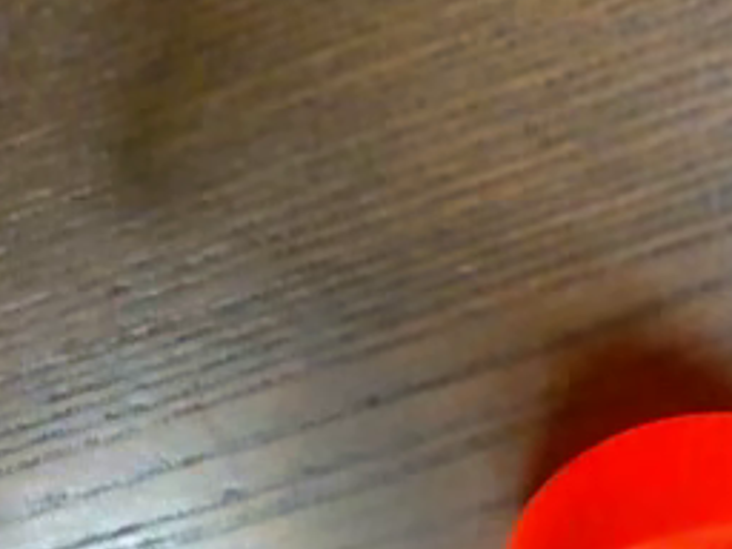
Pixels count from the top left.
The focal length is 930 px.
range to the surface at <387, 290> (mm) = 122
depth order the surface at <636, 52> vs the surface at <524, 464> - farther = surface at <524, 464>
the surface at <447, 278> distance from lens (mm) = 121
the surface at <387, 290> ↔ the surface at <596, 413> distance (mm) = 33
